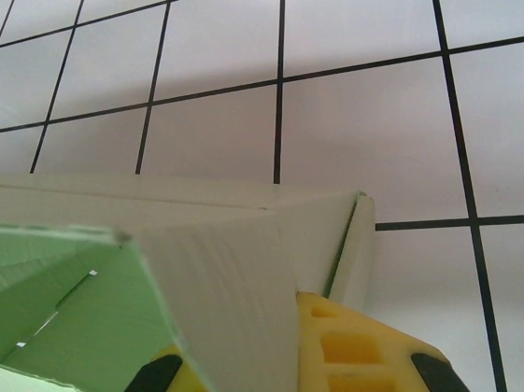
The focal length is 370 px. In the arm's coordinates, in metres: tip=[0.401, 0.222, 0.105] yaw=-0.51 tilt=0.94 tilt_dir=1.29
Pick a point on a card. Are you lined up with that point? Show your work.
Card: at (211, 261)
Spot straight below the gripper: (293, 317)
Offset right in the picture ≈ 0.001 m
Offset up in the picture ≈ 0.005 m
Picture right, in the arm's axes = (cos(yaw), sin(yaw)) = (cos(-0.51), sin(-0.51)) = (0.873, -0.488)
Picture up, in the arm's axes = (-sin(yaw), cos(yaw)) = (0.488, 0.873)
Move = offset right · picture right + offset up · picture up = 0.001 · (0.873, -0.488) + 0.005 · (0.488, 0.873) = (0.003, 0.004) m
Goal = tip + move = (0.401, 0.222) + (0.003, 0.004) = (0.404, 0.226) m
Length of the move = √(0.003² + 0.004²) = 0.005 m
Lined up (within 0.02 m)? 0.005 < 0.02, so yes
